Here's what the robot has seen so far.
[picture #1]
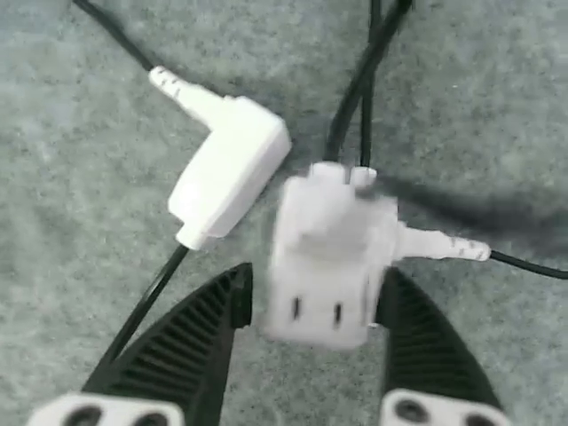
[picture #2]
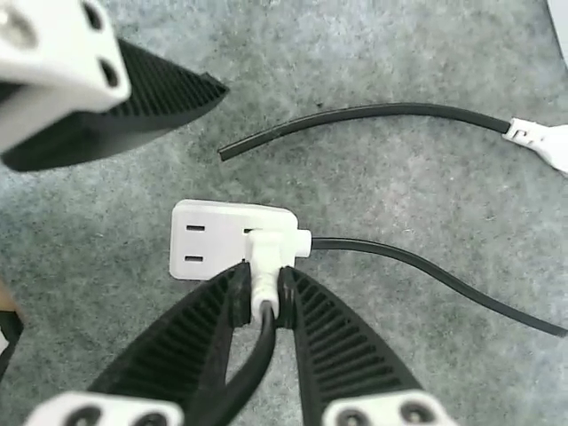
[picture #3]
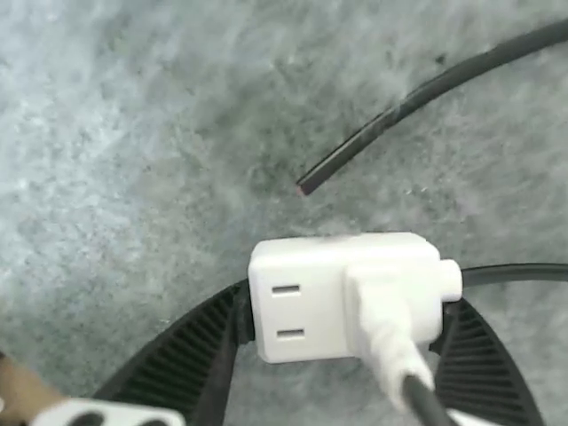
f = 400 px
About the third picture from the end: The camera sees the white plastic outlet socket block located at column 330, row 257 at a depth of 122 mm.
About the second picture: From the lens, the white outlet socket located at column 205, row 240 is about 160 mm away.
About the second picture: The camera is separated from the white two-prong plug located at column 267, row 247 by 144 mm.
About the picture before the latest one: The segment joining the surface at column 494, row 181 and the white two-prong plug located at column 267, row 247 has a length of 110 mm.
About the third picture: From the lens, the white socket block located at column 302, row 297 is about 103 mm away.
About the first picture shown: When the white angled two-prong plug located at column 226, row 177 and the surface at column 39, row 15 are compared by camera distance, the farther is the surface at column 39, row 15.
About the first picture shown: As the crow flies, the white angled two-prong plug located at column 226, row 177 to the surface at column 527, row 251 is 128 mm.
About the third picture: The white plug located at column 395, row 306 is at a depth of 94 mm.
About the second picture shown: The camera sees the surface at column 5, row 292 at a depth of 165 mm.
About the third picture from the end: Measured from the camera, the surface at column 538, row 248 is 169 mm away.
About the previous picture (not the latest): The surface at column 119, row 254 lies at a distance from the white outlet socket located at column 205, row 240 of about 39 mm.
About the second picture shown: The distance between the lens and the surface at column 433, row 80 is 175 mm.
